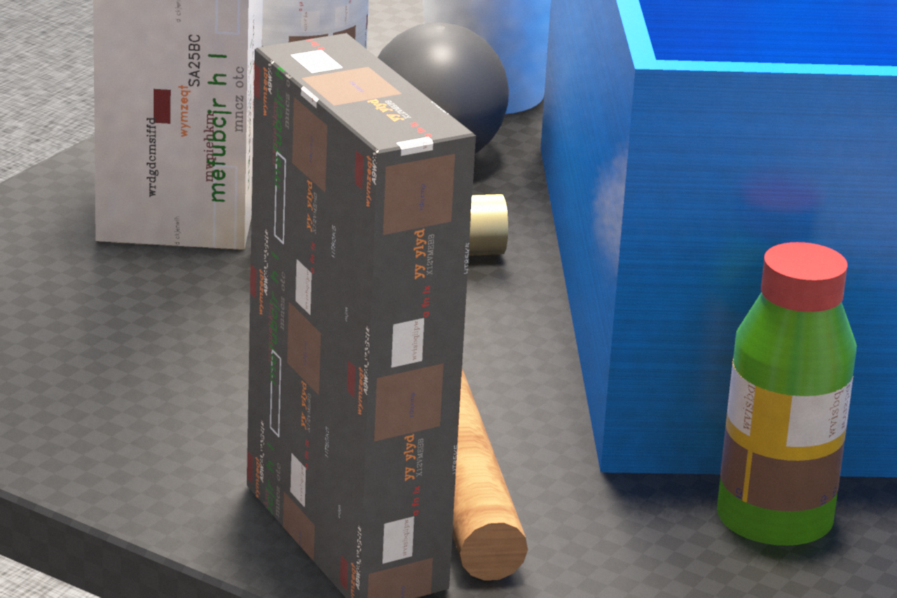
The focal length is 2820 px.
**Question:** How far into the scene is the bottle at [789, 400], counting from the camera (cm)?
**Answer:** 102.4 centimetres.

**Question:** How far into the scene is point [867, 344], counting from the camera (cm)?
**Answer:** 107.2 centimetres.

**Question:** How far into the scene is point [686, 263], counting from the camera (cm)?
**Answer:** 105.2 centimetres.

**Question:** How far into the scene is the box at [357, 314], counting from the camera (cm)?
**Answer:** 95.2 centimetres.

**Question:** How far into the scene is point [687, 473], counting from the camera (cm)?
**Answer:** 109.5 centimetres.

